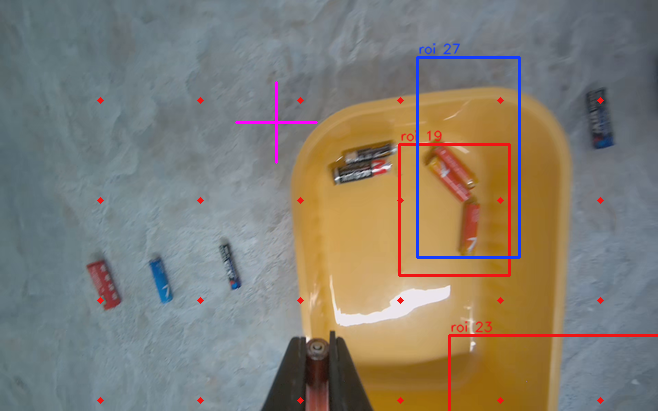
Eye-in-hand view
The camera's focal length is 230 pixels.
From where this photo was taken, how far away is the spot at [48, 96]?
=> Estimated at 21.4 cm.
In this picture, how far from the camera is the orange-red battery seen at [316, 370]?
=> Approximately 7.9 cm.
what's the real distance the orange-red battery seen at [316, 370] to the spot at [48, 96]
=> Around 32.5 cm.
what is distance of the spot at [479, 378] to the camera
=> Maybe 21.1 cm.
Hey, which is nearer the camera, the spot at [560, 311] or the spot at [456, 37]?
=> Pretty sure it's the spot at [560, 311].
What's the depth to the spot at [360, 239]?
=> Depth: 20.8 cm.
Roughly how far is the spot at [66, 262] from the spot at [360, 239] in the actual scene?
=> Best guess: 30.4 cm.
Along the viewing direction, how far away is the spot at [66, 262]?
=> 24.0 cm, roughly.
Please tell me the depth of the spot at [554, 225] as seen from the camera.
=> Depth: 15.1 cm.
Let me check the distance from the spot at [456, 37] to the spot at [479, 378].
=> About 27.6 cm, straight-line.
